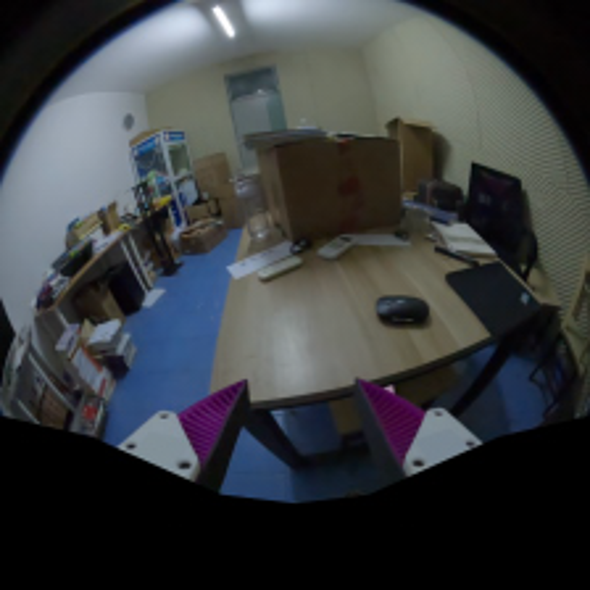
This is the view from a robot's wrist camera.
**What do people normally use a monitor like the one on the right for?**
It is normally used to display images, text and video from a computer.

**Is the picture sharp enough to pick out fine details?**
No, the image is rather soft and blurry, so fine details are hard to make out.

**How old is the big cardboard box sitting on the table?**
I can't tell the box's age from a photo.

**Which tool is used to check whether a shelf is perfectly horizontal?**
A spirit level

**Estimate depth: the spot at pixel (428, 327). Round it.**
I'd say 36 centimeters.

**how far the large cardboard box at (330, 185) from the spot at pixel (428, 327)
Round it.**
~47 centimeters

**How far does the wooden desk at (304, 330) lie from the point of view of this shot? Round it.**
Depth: 41 centimeters.

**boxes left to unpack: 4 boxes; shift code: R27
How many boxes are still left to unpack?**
There are 4 boxes left to unpack.

